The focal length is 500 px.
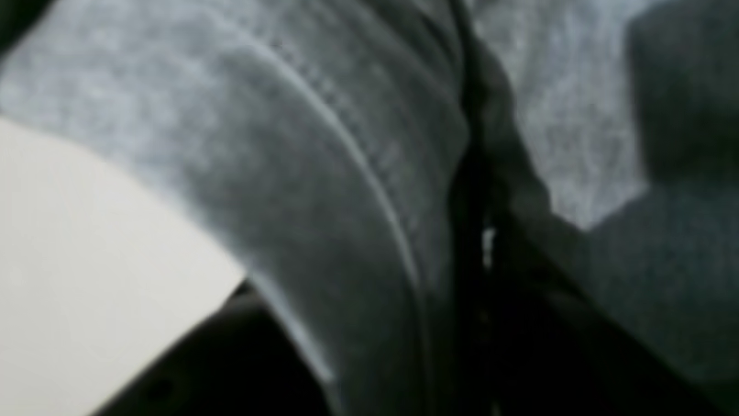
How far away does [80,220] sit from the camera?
0.166 metres

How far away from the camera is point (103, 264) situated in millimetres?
171

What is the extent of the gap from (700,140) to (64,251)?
186 mm

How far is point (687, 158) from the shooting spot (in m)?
0.081

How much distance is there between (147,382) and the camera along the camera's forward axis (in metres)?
0.064

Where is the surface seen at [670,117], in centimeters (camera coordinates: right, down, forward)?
(5.0, -1.5, 7.9)

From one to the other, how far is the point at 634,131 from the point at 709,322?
0.127 ft

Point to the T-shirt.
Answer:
(290, 173)

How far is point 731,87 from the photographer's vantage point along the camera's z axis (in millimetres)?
75

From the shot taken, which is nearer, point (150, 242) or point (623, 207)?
point (623, 207)

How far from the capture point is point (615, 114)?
3.21 inches

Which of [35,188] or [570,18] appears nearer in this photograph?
[570,18]

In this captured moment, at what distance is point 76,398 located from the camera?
209 millimetres

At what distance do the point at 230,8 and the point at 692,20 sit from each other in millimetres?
70

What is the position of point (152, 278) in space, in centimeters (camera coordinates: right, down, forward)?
(-6.9, 2.3, 16.5)

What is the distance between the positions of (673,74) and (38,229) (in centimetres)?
18.9

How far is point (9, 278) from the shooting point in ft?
0.633
